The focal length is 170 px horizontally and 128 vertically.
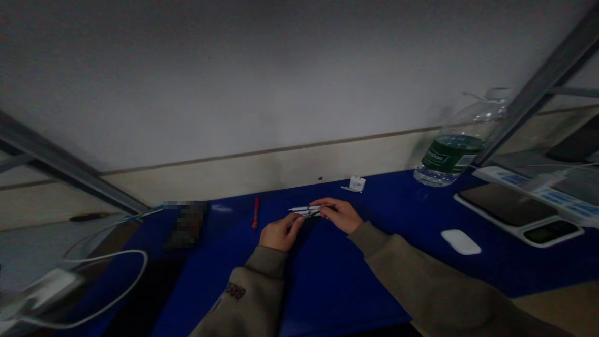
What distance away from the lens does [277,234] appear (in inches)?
13.19

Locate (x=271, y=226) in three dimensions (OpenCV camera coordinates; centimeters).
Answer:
(-5.9, 16.3, 35.3)

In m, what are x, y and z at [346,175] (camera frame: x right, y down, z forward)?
(0.160, 0.031, 0.551)

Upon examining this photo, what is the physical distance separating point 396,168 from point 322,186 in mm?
270

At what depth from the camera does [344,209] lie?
1.159 feet

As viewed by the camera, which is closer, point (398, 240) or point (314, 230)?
point (398, 240)

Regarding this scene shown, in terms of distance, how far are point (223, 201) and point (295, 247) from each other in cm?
30.1

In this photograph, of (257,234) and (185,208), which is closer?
(257,234)

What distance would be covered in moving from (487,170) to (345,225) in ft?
1.76

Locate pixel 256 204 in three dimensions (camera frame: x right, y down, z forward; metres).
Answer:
(-0.128, 0.141, 0.500)

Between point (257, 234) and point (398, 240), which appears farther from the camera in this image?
point (257, 234)

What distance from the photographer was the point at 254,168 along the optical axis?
1.576 ft

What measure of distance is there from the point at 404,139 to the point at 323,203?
1.155 ft

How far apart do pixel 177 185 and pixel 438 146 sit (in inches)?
30.09

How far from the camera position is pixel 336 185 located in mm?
557

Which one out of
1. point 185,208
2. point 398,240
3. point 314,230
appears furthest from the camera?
point 185,208

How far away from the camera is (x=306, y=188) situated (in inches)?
21.96

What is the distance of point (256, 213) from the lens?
473 millimetres

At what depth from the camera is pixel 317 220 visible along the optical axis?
1.372 feet

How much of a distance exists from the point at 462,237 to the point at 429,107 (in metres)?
0.41

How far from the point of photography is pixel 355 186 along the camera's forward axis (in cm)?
49.5

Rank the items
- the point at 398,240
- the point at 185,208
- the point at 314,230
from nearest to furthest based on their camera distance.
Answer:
the point at 398,240, the point at 314,230, the point at 185,208

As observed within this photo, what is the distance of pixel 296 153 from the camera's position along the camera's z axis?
0.46m
